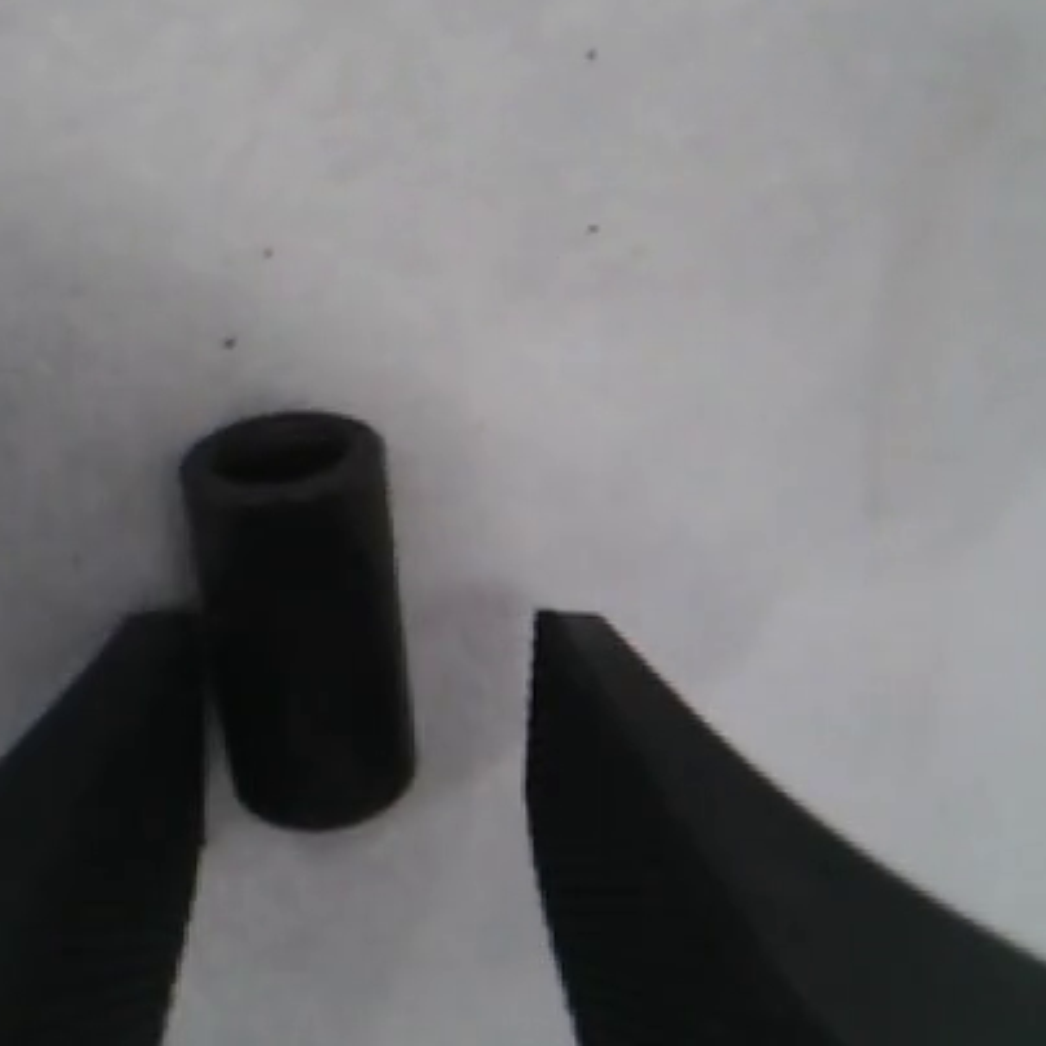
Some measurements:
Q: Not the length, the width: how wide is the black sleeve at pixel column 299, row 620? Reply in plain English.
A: The black sleeve at pixel column 299, row 620: about 1.7 centimeters.
